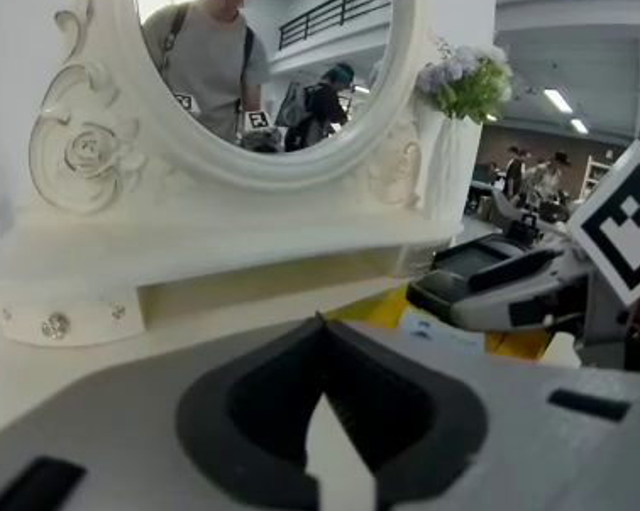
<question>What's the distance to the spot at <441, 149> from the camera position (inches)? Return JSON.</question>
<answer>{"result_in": 17.7}</answer>
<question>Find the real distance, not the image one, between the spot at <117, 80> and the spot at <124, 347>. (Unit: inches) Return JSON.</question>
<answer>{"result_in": 11.6}</answer>
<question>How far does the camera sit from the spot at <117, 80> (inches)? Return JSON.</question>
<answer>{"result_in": 7.8}</answer>
